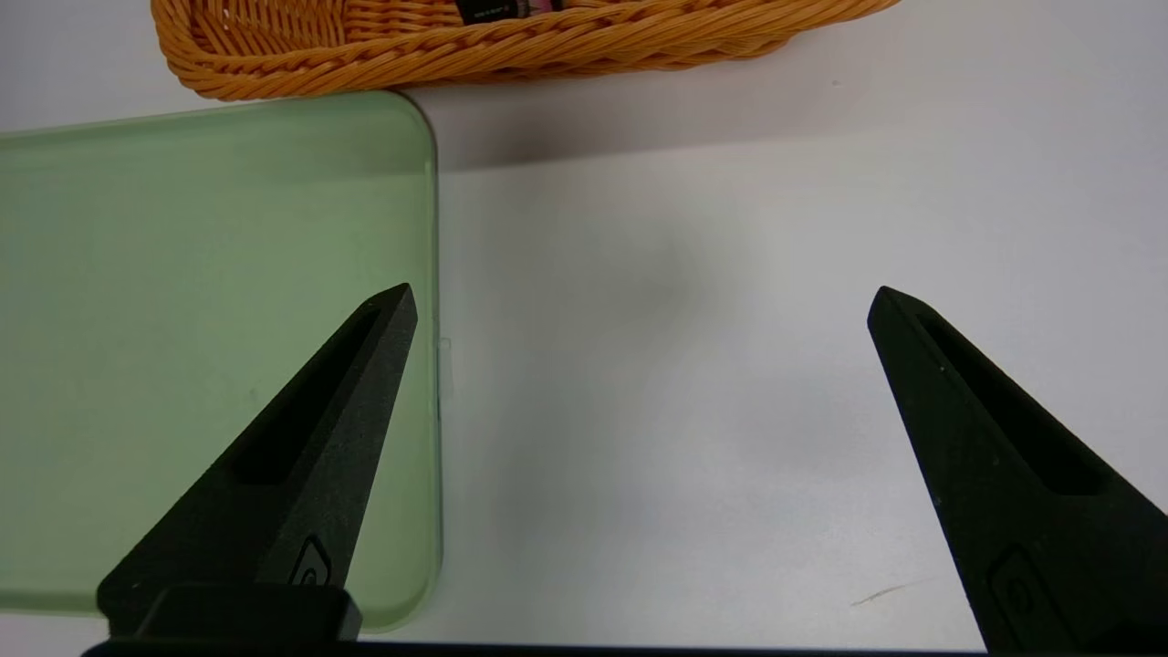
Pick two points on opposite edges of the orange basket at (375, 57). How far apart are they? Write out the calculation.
Real size ≈ 26.1 cm
Edge pixels: (161, 50), (774, 50)
Apparent size = 774 - 161 = 613 px
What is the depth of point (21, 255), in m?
0.35
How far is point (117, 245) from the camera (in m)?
0.34
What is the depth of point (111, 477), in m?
0.33
